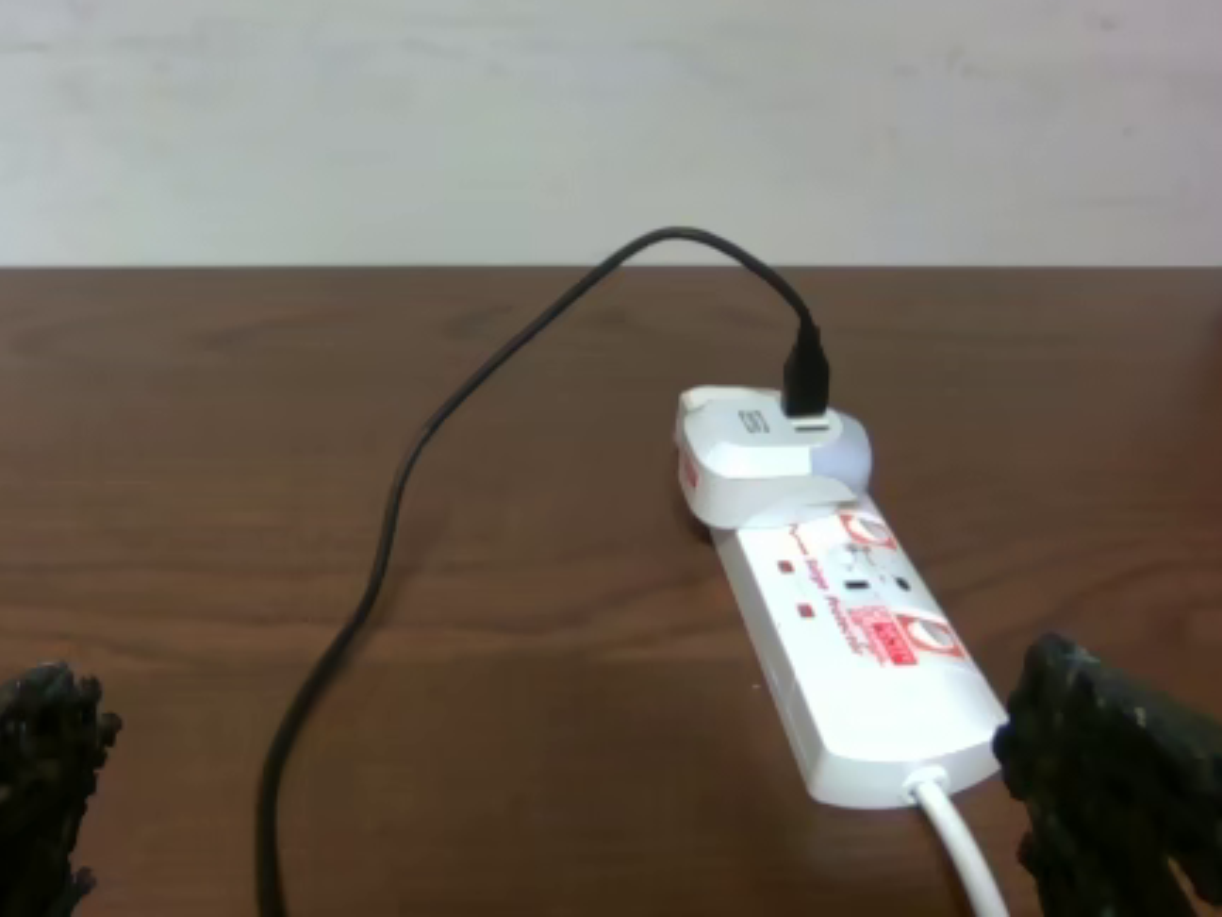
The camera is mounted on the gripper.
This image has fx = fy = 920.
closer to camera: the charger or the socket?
socket
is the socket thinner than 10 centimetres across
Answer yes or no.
yes
